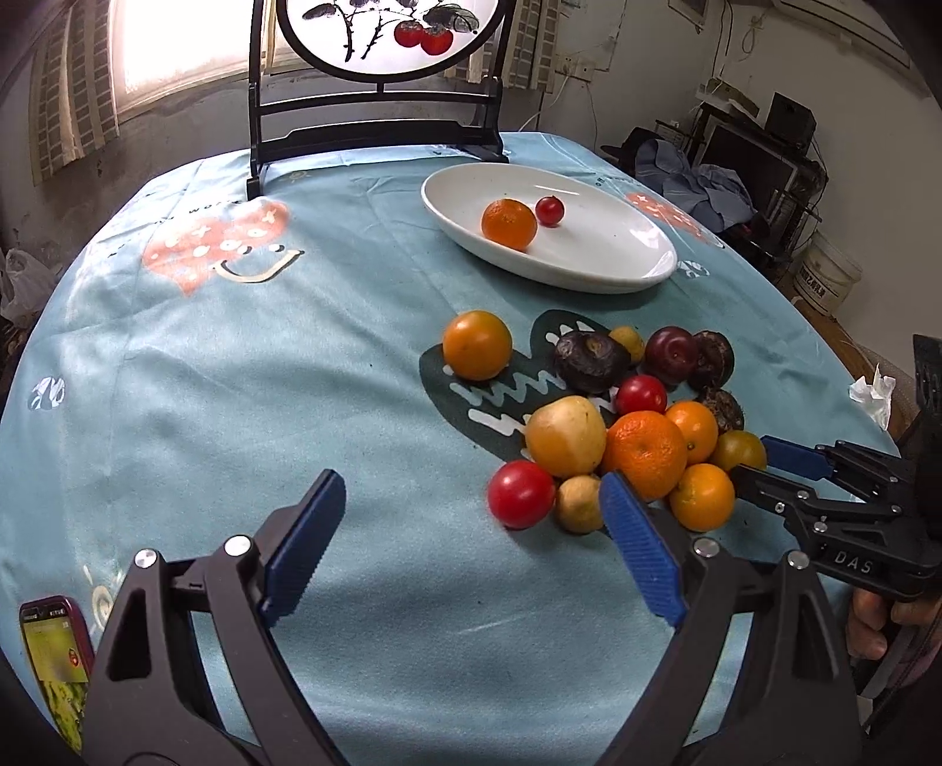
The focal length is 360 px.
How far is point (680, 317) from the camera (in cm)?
28.6
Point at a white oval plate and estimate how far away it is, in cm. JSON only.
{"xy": [603, 246], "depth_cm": 34.3}
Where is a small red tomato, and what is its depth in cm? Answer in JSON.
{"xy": [521, 490], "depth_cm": 14.4}
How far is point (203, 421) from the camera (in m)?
0.155
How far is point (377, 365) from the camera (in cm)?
20.0
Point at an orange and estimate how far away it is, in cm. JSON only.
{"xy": [646, 445], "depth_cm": 15.2}
